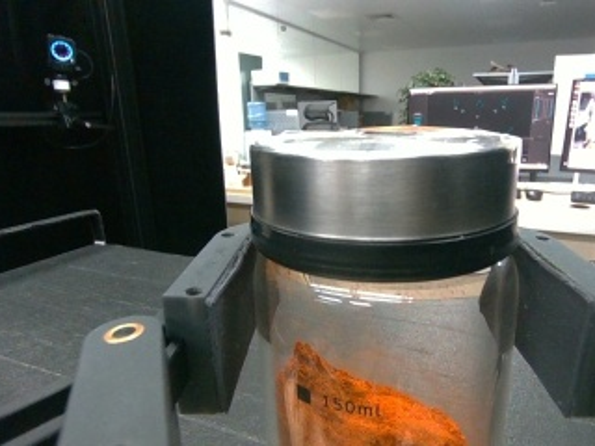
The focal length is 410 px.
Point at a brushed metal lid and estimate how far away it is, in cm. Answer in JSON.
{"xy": [406, 188], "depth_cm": 6.6}
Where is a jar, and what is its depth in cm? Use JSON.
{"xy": [383, 216], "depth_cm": 6.7}
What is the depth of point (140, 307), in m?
0.261
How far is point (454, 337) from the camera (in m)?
0.074
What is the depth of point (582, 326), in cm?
7.2
